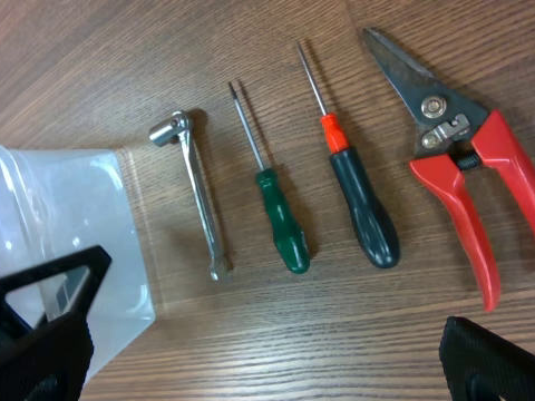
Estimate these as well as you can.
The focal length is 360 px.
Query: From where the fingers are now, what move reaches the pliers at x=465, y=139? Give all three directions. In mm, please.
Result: Right: 105 mm, up: 21 mm, forward: 115 mm
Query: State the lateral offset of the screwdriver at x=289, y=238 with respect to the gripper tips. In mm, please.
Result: Right: 15 mm
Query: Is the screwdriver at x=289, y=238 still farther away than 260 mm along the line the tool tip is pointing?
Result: No
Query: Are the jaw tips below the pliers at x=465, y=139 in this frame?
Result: Yes
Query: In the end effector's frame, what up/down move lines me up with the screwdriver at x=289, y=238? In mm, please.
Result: Down: 52 mm
